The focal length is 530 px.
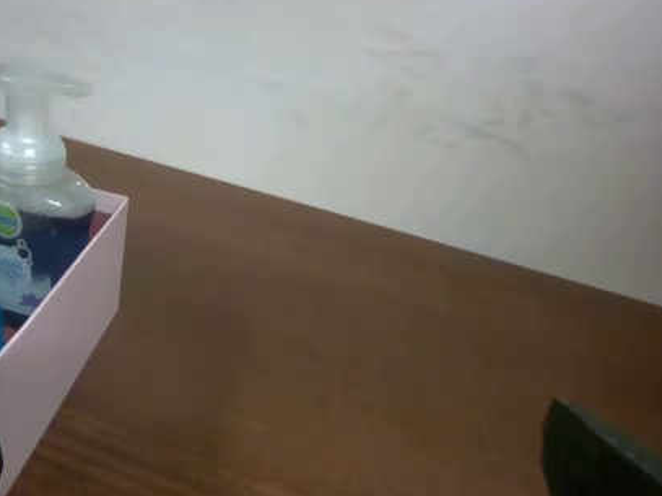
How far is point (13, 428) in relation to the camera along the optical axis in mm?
220

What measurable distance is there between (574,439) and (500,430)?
12.54 inches

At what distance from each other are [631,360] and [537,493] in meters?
0.24

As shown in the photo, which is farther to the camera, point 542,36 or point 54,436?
point 542,36

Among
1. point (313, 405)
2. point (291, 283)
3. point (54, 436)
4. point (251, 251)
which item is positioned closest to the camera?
point (54, 436)

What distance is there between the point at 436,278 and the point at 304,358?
0.22 meters

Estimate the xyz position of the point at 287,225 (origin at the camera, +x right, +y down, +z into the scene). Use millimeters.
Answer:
(-49, -25, 575)

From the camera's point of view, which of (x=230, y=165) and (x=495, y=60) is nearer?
(x=495, y=60)

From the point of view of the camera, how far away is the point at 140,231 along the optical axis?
0.48 m

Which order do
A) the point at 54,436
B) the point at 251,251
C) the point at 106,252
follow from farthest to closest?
the point at 251,251, the point at 106,252, the point at 54,436

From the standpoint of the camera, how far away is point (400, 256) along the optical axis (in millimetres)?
588

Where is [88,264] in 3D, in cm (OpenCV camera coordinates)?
(-13.3, 0.9, 27.3)

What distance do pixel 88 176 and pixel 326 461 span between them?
40.3cm

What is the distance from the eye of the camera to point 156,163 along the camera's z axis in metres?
0.62

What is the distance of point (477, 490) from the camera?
0.33 meters

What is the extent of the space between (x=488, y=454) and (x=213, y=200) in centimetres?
36.7

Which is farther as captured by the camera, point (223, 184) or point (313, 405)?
point (223, 184)

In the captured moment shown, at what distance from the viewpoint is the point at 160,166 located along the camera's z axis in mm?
618

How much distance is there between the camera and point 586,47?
54.7cm

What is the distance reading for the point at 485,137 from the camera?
0.59 meters

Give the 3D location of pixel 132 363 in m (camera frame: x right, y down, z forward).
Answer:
(-0.130, 0.076, 0.330)

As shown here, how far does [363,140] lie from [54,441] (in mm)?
445

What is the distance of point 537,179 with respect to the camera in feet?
2.00
